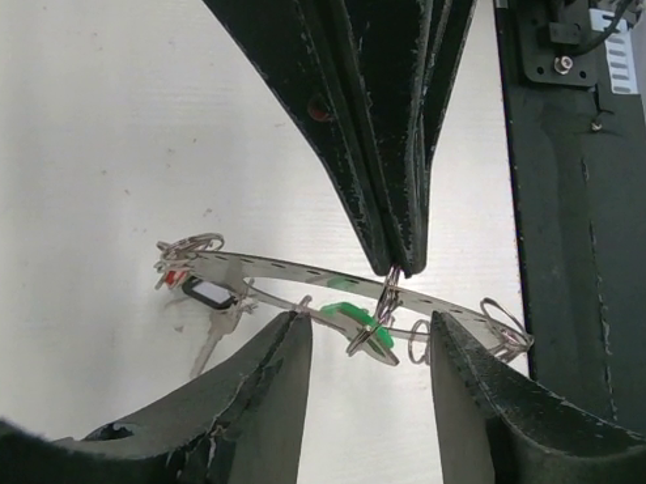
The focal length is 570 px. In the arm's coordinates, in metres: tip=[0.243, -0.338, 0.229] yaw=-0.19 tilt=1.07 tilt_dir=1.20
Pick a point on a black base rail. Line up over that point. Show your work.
Black base rail: at (585, 199)
Spot straight below the gripper: (266, 339)
Offset right in the image: about 0.239 m
Offset up in the image: about 0.109 m
Image right, in the arm's axes = (cos(yaw), sin(yaw)) = (cos(-0.19), sin(-0.19)) = (0.982, -0.189)
Image up, in the arm's axes = (-sin(yaw), cos(yaw)) = (0.189, 0.982)
Move = offset right * image right + offset up * image up = 0.239 * (0.982, -0.189) + 0.109 * (0.189, 0.982) = (0.255, 0.062) m
Target = tip + move = (0.243, -0.338) + (0.255, 0.062) = (0.498, -0.276) m
Length of the move = sqrt(0.255^2 + 0.062^2) = 0.262 m
Lined up before moving (within 0.02 m)? 0.262 >= 0.02, so no
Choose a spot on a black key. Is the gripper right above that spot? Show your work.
Black key: at (205, 293)
Spot straight below the gripper: (266, 339)
Offset right in the image: about -0.037 m
Offset up in the image: about 0.025 m
Image right, in the arm's axes = (cos(yaw), sin(yaw)) = (cos(-0.19), sin(-0.19)) = (0.982, -0.189)
Image up, in the arm's axes = (-sin(yaw), cos(yaw)) = (0.189, 0.982)
Move = offset right * image right + offset up * image up = -0.037 * (0.982, -0.189) + 0.025 * (0.189, 0.982) = (-0.032, 0.032) m
Target = tip + move = (0.243, -0.338) + (-0.032, 0.032) = (0.211, -0.306) m
Length of the move = sqrt((-0.032)^2 + 0.032^2) = 0.045 m
Lined up (within 0.02 m)? 0.045 >= 0.02, so no
